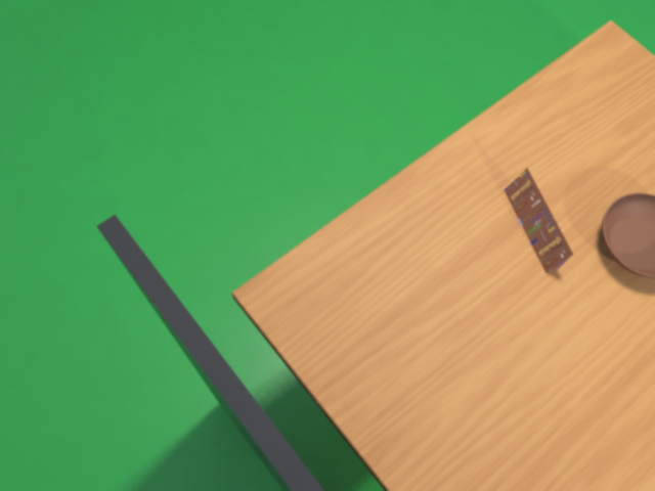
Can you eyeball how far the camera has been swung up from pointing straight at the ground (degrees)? 23 deg
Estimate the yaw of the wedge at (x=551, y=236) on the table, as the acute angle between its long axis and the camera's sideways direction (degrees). 71 deg
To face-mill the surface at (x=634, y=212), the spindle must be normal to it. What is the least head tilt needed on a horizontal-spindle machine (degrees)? 54 deg
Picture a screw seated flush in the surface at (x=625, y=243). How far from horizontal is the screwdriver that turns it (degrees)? 90 deg
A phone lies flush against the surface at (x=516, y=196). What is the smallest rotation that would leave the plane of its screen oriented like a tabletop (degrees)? 72 deg
